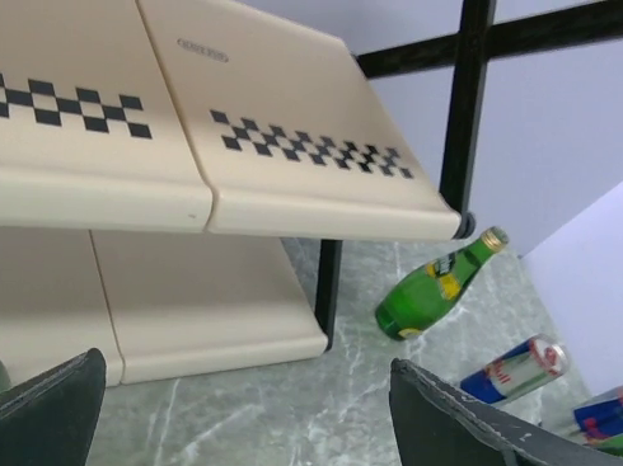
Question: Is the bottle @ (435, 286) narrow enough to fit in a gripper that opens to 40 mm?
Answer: No

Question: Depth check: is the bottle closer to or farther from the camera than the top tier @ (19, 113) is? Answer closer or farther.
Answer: Farther

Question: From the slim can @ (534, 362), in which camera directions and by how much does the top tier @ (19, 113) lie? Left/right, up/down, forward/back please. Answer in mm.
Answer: 424 mm left, 158 mm up and 306 mm back

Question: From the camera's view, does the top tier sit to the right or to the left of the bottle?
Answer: Left

